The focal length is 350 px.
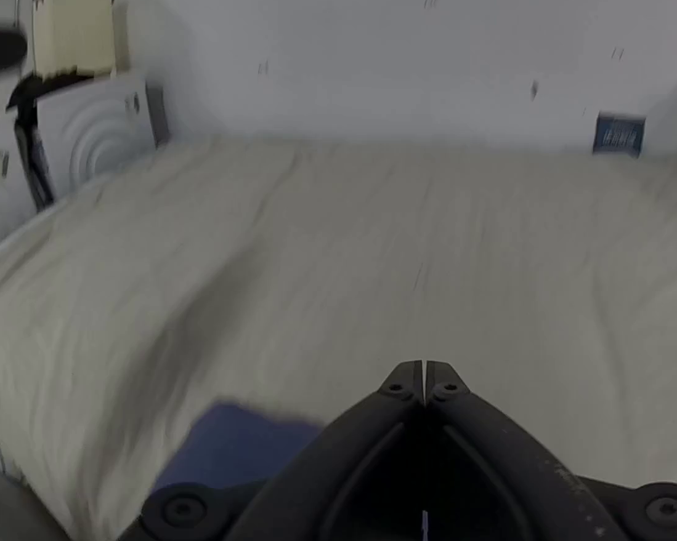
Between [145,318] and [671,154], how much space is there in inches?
56.29

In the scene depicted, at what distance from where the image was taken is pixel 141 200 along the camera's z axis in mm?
790

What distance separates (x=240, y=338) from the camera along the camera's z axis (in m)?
0.400

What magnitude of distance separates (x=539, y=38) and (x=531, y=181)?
0.536 metres

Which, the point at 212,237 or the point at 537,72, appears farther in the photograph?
the point at 537,72

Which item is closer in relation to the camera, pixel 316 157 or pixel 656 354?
pixel 656 354

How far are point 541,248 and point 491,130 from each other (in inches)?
27.62

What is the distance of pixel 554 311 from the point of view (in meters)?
0.348

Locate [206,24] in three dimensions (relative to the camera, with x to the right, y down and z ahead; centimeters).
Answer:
(-60.4, -93.5, 113.8)

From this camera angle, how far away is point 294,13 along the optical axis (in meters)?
0.993

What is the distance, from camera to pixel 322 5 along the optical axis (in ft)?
3.098

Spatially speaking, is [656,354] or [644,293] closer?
[656,354]

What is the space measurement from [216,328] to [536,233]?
47.1 cm

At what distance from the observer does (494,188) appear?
25.01 inches

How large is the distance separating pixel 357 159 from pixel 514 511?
2.876ft

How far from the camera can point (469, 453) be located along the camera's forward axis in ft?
0.217

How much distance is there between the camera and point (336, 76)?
1.068m

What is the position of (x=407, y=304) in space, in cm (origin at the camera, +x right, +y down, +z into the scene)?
(7.9, 4.1, 40.6)

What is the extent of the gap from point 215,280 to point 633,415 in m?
0.522

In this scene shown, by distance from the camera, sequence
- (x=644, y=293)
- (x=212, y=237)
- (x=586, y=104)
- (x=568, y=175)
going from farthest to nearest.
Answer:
(x=586, y=104) → (x=568, y=175) → (x=212, y=237) → (x=644, y=293)

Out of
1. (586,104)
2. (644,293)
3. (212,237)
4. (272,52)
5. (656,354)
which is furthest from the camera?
(272,52)

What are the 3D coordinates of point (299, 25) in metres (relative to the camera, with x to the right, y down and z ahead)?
(-0.182, -0.821, 1.011)

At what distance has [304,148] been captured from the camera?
1.016m
